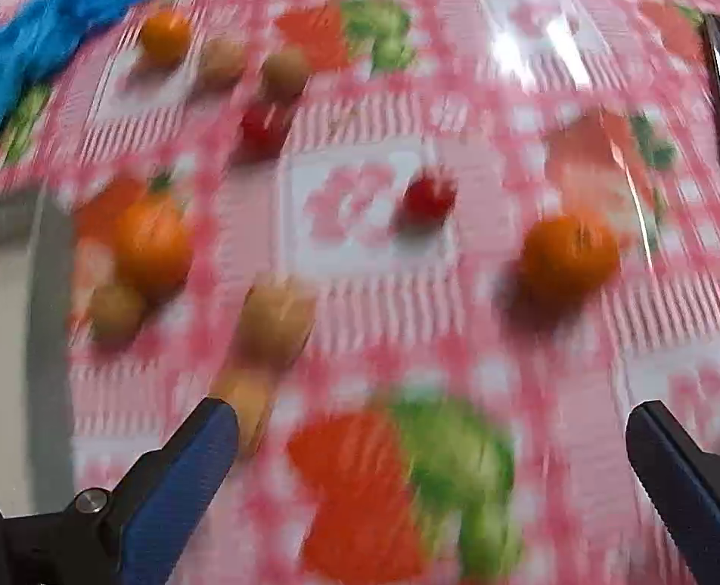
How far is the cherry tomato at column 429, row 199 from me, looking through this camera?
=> About 17.8 cm
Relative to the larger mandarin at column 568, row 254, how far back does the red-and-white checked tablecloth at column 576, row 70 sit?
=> About 7.0 cm
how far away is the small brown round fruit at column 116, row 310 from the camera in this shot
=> About 17.2 cm
